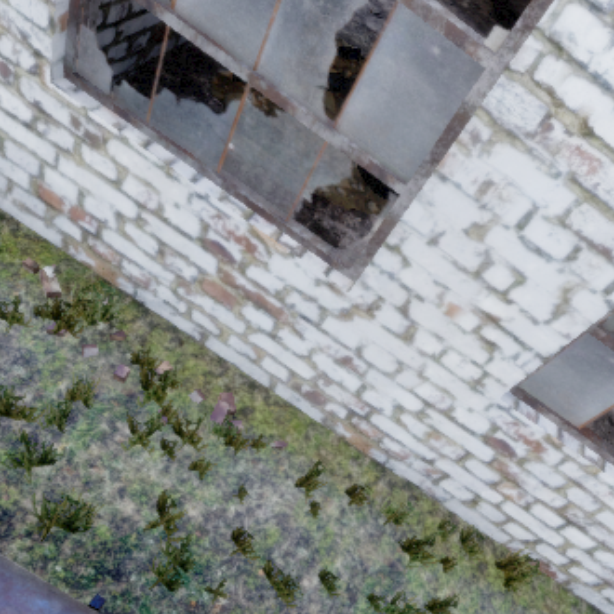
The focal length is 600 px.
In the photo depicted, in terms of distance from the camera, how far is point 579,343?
27.5 ft

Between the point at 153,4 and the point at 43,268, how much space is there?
2.71 m

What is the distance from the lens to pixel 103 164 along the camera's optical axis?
18.0 ft

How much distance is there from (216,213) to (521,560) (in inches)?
183

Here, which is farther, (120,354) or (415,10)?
(120,354)

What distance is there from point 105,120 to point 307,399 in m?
3.11

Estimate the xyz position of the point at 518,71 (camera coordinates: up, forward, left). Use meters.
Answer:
(1.36, 3.52, -1.25)

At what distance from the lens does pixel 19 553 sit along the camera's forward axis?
15.1 ft

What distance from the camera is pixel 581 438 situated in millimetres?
5046

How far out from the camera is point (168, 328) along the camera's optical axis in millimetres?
6356

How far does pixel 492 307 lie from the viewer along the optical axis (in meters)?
4.52

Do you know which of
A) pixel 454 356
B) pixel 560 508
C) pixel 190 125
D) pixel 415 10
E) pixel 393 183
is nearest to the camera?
pixel 415 10

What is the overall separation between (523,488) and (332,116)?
5725 millimetres

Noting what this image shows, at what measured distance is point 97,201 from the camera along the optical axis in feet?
19.0

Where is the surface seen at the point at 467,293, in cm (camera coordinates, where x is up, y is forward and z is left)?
(10, 454, -126)

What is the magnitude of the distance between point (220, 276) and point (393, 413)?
2105mm

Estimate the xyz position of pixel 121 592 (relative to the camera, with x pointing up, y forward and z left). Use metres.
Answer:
(-2.27, 4.67, 1.44)

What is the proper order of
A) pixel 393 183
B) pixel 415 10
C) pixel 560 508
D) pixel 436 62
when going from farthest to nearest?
1. pixel 436 62
2. pixel 560 508
3. pixel 393 183
4. pixel 415 10

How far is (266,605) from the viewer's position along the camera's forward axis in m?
4.98

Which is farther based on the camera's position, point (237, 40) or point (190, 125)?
point (237, 40)

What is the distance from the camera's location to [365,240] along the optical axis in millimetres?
7974

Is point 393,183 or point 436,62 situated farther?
point 436,62

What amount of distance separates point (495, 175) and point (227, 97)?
5402 millimetres
